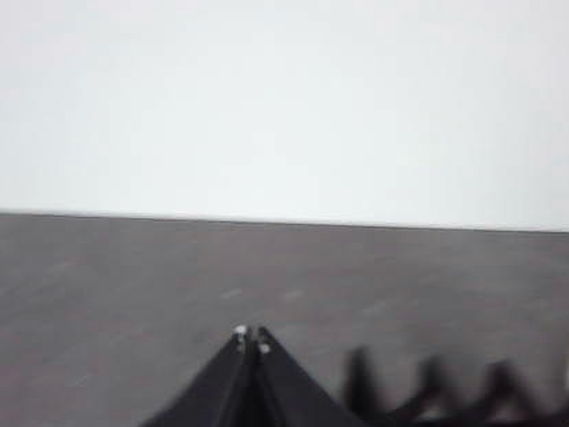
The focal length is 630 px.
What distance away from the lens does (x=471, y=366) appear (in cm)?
56.5

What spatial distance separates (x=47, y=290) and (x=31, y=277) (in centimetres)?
3.5

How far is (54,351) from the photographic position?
1.732 ft

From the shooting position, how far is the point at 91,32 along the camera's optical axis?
2.349 feet

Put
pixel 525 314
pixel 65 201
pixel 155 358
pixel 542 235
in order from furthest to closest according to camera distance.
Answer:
pixel 542 235 > pixel 65 201 > pixel 525 314 > pixel 155 358

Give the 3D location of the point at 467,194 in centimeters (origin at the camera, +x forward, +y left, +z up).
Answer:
(85.9, -24.5, 2.6)

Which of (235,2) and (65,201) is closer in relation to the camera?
(235,2)

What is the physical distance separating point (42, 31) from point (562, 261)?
0.67 meters

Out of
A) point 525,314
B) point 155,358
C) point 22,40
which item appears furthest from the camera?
point 22,40

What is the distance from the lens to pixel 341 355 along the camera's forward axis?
56.1 cm

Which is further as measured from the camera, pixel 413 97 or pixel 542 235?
pixel 542 235

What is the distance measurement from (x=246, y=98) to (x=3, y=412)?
1.510ft

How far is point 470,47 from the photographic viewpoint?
77.7 cm

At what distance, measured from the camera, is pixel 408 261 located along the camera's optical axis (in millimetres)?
750

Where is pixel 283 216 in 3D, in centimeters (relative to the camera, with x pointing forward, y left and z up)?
(84.3, 0.1, -0.4)

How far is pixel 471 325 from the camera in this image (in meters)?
0.63

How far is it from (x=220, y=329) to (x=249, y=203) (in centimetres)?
27.8

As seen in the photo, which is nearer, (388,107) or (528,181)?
(388,107)

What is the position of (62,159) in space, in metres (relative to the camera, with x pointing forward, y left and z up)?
(0.769, 0.276, 0.067)

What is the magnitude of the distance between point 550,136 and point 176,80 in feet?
1.59

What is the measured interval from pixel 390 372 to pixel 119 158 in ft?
1.42

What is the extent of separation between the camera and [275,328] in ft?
1.94

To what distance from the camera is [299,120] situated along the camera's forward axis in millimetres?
794
